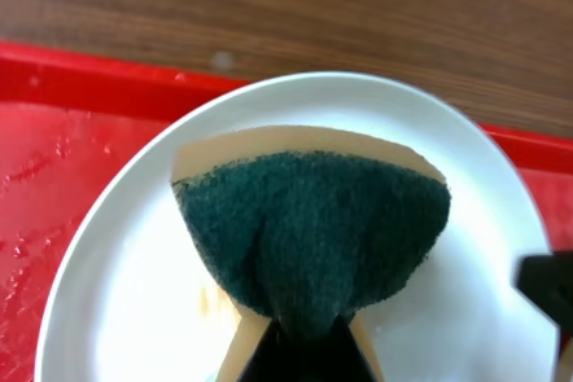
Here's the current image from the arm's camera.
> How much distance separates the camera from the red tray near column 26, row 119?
13.7 cm.
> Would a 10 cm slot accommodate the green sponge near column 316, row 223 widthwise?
Yes.
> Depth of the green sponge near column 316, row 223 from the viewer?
7.4 cm.
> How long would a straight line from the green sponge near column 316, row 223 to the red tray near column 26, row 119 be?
11.8 cm.
